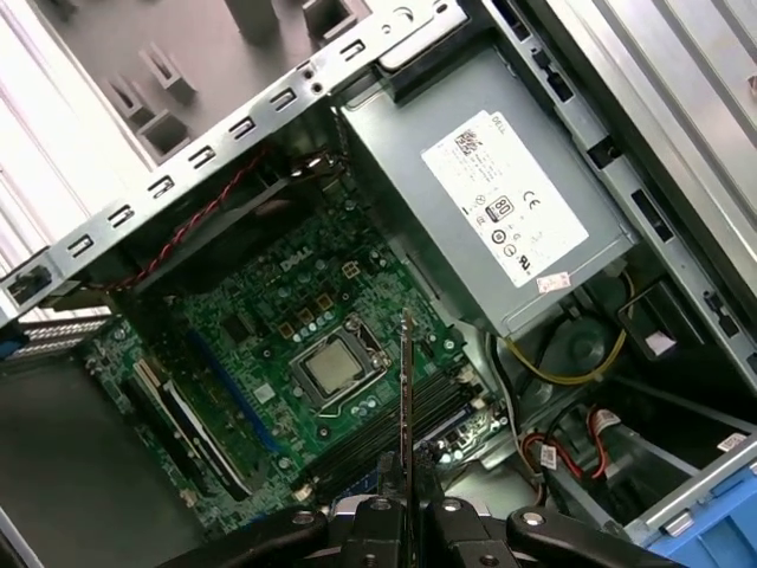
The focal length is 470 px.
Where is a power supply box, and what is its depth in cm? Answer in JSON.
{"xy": [402, 155], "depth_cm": 22.0}
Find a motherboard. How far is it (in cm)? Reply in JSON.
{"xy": [273, 343], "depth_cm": 36.2}
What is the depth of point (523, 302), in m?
0.221
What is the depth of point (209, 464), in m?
0.291
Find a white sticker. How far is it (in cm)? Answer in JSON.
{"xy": [509, 207], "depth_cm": 22.0}
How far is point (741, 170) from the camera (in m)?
0.374
